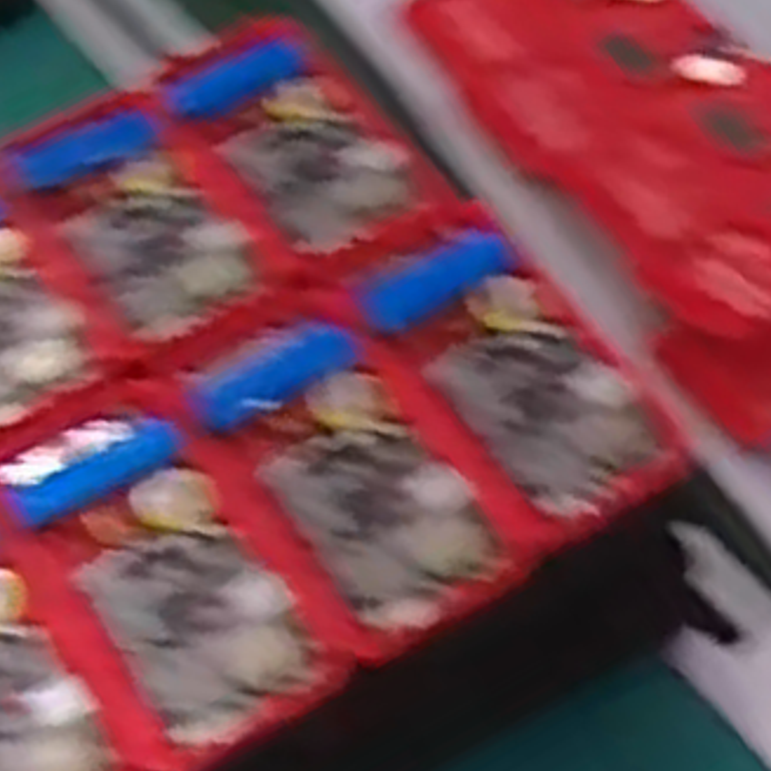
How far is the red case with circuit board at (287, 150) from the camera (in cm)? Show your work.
Edge pixels: (217, 35), (403, 248)
Actual size: about 9.8 cm
Size in pixels = sqrt((403 - 217)^2 + (248 - 35)^2) = 283 px
Focal length: about 1800 px
Distance from the camera = focal length * actual size / size in pixels = 1800 * 9.8 / 283 = 62.3 cm
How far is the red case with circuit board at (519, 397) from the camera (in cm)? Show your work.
Edge pixels: (412, 251), (631, 507)
Actual size: about 10.5 cm
Size in pixels = sqrt((631 - 412)^2 + (507 - 251)^2) = 337 px
Distance from the camera = focal length * actual size / size in pixels = 1800 * 10.5 / 337 = 56.1 cm
